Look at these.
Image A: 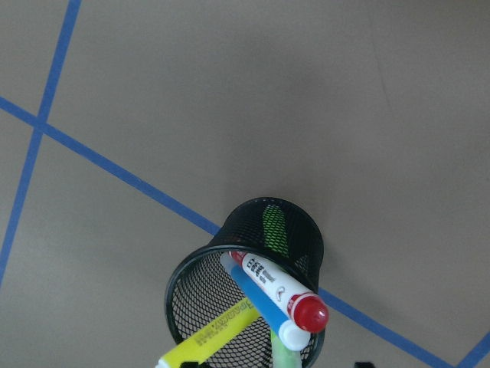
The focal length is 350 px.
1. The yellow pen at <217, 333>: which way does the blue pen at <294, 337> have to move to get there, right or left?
left
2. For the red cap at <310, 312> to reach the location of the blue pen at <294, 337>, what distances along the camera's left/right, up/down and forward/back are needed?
0.2 inches to the left, then 0.6 inches down, then 0.5 inches forward
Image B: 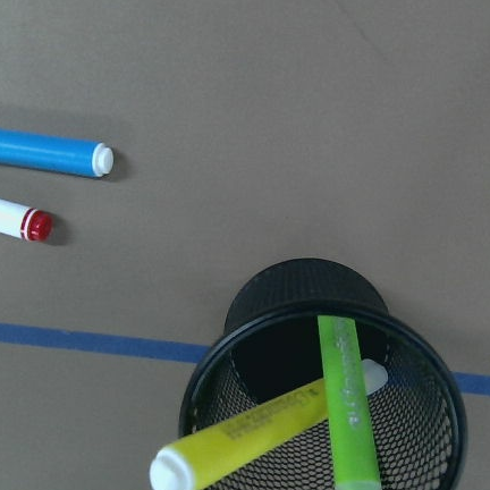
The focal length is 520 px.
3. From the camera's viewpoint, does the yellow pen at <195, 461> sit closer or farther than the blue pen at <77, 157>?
closer
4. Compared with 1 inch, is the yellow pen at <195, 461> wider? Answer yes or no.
no
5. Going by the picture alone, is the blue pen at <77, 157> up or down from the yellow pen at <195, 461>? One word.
up
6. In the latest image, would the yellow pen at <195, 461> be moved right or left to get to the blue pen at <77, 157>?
left
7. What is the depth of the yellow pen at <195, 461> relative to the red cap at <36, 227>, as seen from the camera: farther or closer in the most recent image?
closer
